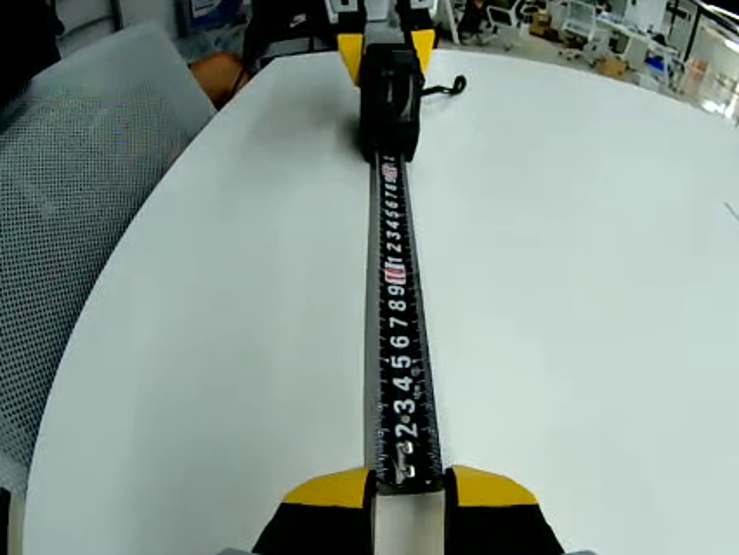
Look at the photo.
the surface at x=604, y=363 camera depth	15 cm
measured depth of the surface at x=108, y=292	20 cm
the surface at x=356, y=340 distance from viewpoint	17 cm
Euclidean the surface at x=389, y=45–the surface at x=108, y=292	27 cm
